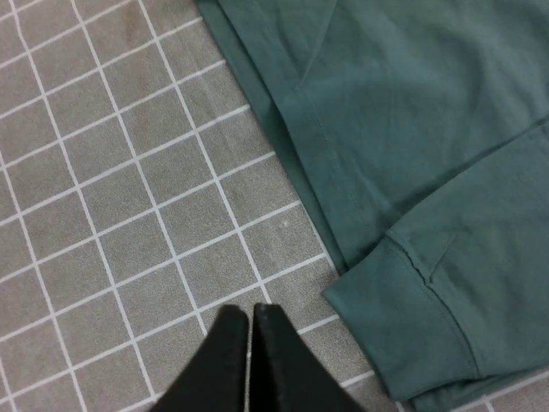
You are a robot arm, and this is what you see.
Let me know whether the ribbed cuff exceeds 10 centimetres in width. no
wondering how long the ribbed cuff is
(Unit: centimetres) 8.6 centimetres
